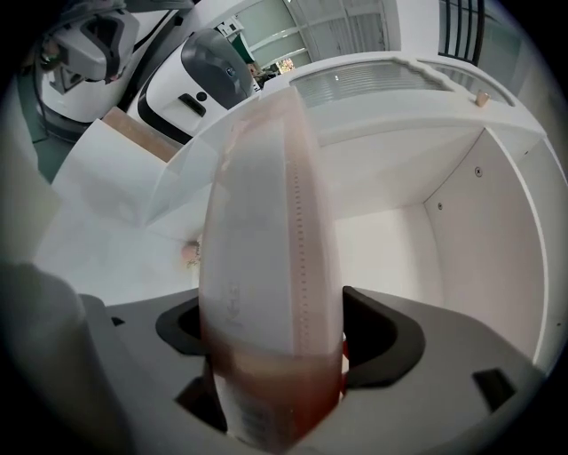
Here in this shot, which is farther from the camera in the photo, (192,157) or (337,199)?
(192,157)

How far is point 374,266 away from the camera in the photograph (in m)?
0.25

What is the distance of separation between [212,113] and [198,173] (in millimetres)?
509

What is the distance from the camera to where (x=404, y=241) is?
233 mm

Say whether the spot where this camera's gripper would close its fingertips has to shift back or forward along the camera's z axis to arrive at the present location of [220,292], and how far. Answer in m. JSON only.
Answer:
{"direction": "back", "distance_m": 0.050}

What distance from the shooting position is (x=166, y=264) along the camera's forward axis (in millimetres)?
428

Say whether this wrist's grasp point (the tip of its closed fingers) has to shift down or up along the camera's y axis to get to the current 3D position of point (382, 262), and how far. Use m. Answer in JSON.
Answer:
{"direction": "down", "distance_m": 0.026}

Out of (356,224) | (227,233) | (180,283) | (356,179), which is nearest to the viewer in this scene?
(227,233)

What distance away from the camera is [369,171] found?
0.15 m

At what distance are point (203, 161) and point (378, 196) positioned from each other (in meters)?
0.47

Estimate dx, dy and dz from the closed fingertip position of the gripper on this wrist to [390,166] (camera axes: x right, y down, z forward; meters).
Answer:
(0.143, -0.129, 0.033)

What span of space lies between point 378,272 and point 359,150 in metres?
0.24

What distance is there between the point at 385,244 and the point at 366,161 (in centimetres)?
20.4

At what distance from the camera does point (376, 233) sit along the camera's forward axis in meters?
0.27

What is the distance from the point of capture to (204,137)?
0.34m

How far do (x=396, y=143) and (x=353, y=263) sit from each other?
240 mm

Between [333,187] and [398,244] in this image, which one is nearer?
[333,187]

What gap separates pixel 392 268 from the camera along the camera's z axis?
0.23 m

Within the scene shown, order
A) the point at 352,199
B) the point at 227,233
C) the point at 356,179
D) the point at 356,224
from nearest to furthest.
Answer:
the point at 227,233, the point at 356,179, the point at 352,199, the point at 356,224

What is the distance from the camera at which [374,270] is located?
0.25 m

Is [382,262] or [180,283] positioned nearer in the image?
[382,262]

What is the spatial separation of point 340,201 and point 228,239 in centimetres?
21.7

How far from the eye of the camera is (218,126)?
12.29 inches

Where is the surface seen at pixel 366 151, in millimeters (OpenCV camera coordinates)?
(90, -82, 124)

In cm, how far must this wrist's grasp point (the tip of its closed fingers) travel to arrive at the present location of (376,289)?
25.0

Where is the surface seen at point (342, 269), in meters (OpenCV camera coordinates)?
(0.128, 0.099, 0.279)

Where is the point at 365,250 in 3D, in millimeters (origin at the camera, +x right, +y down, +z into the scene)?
(177, 54, 268)
